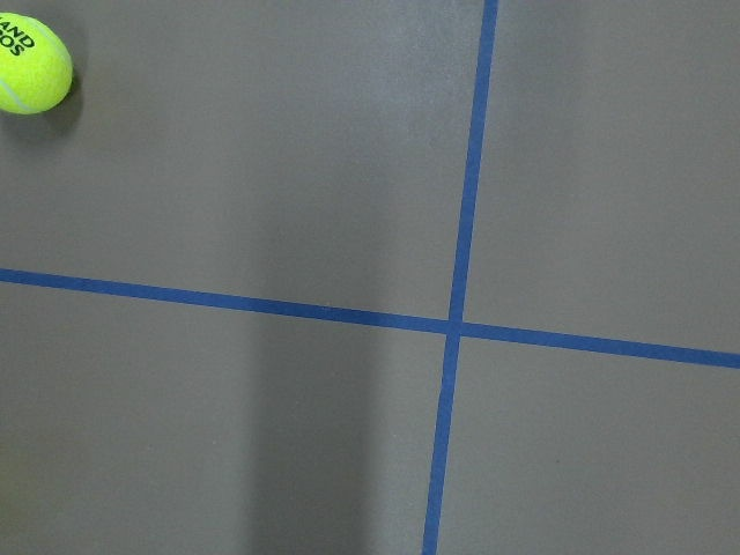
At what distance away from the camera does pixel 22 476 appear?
409 mm

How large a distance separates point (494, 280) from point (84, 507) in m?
0.353

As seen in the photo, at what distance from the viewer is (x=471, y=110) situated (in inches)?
15.37

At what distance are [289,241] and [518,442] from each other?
0.221 m

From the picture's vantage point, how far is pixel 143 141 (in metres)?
0.409

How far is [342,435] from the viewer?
39.1 centimetres

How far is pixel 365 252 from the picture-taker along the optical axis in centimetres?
39.4

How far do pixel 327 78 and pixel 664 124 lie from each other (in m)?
0.246

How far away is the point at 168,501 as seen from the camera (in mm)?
400

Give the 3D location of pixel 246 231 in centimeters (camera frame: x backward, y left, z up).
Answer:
(-40.1, 9.3, 3.3)

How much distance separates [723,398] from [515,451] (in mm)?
149

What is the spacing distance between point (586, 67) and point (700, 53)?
0.079 metres

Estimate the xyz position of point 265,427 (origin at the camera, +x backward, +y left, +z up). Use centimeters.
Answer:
(-39.6, 7.8, -11.3)

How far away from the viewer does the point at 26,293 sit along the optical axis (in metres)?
0.414

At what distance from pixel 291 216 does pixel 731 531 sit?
38.3 centimetres

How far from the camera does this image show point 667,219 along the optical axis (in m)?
0.378

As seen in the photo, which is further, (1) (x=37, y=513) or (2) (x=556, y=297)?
(1) (x=37, y=513)

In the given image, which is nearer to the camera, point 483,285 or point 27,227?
point 483,285

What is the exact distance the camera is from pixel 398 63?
1.298ft

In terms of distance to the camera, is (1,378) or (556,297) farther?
(1,378)

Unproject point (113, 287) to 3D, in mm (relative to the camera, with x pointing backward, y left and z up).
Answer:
(-407, 196, -9)
